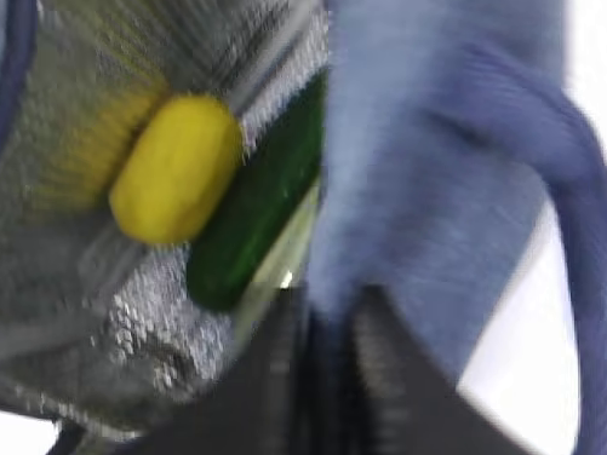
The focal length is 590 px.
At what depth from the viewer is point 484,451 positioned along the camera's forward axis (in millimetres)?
69

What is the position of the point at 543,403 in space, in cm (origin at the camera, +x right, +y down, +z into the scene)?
(9.9, 7.2, 24.5)

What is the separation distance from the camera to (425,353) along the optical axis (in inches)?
3.68

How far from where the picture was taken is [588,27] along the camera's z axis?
269 mm

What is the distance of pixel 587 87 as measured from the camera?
26.3cm

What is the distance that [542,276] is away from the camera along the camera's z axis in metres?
0.255

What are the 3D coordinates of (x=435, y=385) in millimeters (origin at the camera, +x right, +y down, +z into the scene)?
(18, 22, 84)

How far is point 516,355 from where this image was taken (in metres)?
0.255

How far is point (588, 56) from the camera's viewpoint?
0.266m

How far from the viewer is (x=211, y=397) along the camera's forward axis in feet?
0.276

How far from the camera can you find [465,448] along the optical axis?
0.234 feet

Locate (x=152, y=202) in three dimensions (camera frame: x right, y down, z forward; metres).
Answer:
(-0.056, -0.009, 0.222)
